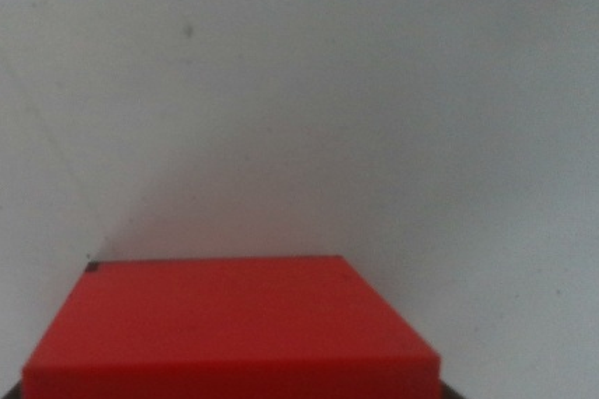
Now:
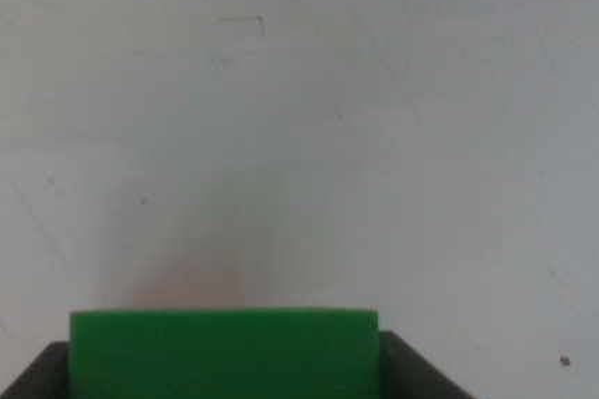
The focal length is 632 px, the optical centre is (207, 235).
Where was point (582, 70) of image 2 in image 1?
out of view
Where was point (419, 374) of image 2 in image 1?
on the gripper
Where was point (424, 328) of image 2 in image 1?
[591, 290]
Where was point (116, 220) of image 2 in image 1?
[134, 83]
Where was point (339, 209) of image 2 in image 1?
[502, 94]
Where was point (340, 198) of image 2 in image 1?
[508, 75]
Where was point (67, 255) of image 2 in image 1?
[52, 134]
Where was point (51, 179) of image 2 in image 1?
[25, 1]
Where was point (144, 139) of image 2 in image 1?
out of view
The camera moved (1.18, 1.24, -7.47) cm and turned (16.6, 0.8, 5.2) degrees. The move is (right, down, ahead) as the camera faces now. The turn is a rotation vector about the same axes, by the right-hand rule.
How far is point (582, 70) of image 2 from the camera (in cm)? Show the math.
In image 1: out of view, so can't triangulate
Depth by eye ≈ 21.1 cm
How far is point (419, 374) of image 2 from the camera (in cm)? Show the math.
In image 1: it moves with the camera, so can't triangulate
Depth by eye ≈ 10.1 cm
